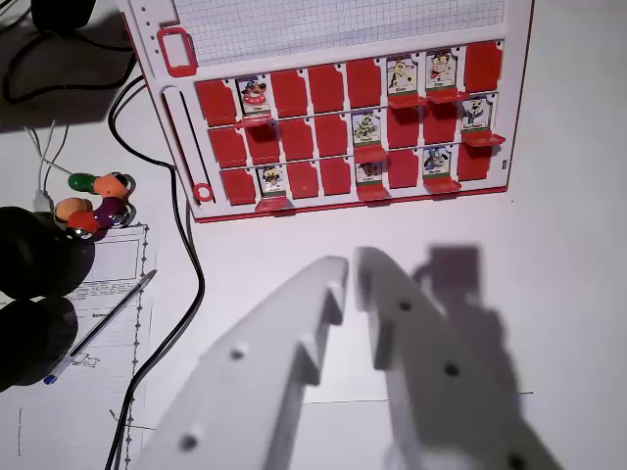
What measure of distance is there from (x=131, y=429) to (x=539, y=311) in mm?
374

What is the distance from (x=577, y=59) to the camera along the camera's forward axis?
363 millimetres

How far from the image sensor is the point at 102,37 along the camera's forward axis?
0.442 m

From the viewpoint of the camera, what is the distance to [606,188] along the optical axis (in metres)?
0.320

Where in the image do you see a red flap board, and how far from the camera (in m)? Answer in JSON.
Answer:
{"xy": [201, 137], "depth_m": 0.306}

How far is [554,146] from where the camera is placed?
0.338 meters

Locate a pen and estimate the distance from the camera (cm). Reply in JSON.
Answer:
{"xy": [98, 327], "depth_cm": 33.4}

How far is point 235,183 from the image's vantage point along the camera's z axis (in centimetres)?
32.8

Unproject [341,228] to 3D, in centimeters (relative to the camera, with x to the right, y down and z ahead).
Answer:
(2.7, 0.7, 33.8)

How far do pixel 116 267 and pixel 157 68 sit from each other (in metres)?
0.202

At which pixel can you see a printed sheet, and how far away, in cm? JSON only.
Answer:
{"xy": [113, 259], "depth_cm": 35.3}

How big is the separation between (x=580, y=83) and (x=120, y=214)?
1.641ft

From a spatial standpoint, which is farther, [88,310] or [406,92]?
[88,310]

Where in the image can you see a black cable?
(186, 246)

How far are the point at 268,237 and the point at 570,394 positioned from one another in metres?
0.292

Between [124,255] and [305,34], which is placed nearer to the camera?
[305,34]

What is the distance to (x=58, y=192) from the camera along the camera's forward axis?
382mm

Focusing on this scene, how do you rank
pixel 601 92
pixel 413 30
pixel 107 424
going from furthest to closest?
1. pixel 601 92
2. pixel 107 424
3. pixel 413 30

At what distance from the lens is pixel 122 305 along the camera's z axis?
337 millimetres

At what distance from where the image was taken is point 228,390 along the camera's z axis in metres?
0.058

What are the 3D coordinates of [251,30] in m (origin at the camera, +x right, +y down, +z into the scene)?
(-0.049, -0.149, 0.265)
